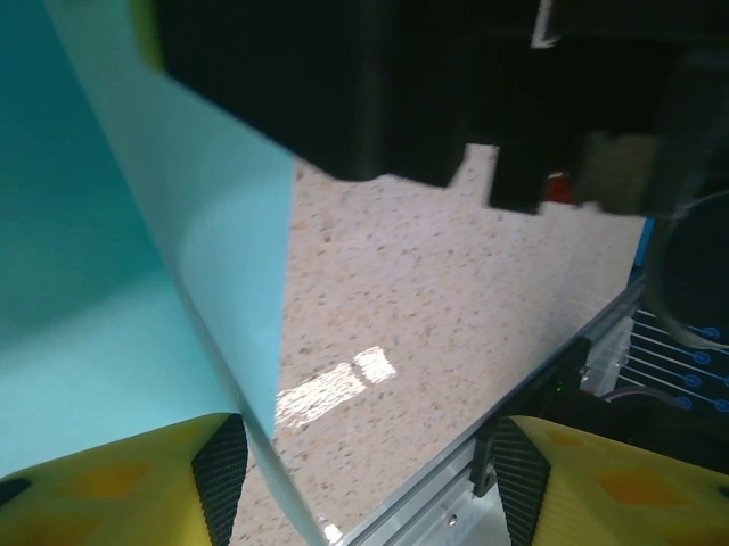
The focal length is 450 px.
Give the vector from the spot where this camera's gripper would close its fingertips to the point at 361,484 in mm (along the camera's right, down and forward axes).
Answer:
(-3, 77, 139)

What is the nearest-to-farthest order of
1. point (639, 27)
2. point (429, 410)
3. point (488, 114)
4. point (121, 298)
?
point (639, 27)
point (488, 114)
point (121, 298)
point (429, 410)

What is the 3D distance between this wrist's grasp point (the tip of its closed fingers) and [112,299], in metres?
0.07

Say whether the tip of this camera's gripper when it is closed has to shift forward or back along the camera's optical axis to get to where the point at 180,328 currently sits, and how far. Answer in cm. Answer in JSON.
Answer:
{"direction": "forward", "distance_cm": 3.8}

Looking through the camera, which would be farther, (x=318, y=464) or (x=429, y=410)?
(x=429, y=410)

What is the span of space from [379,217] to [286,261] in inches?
1.82

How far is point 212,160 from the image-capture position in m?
0.12

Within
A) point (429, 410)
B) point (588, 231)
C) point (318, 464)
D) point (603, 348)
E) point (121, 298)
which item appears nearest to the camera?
point (121, 298)

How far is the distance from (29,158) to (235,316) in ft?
0.23

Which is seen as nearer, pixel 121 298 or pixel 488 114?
pixel 488 114

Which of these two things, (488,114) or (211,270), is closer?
(488,114)

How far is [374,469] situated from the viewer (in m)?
0.24

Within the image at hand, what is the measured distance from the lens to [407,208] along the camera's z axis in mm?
189

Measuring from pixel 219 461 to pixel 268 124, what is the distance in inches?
2.31

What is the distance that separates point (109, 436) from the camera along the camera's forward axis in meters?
0.12

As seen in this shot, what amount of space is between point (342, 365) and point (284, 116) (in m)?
0.14

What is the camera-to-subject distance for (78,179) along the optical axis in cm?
10.1

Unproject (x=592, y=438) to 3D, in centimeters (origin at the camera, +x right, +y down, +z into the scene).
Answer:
(4.0, 2.9, 7.7)

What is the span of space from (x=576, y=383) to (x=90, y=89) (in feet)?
1.58

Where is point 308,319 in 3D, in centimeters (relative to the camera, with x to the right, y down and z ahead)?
(-2.1, 1.8, 16.8)

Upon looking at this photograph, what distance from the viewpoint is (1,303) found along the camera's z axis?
98 millimetres

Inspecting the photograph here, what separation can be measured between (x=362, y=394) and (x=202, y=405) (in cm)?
8.3

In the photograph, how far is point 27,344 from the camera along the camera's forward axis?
0.341 ft

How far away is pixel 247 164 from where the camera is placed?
13.0 centimetres

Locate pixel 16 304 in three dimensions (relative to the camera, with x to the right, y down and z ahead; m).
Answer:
(-0.079, 0.007, 0.100)

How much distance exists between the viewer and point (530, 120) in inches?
2.45

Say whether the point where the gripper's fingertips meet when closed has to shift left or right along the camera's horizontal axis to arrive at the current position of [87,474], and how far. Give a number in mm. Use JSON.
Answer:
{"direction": "left", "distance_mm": 43}
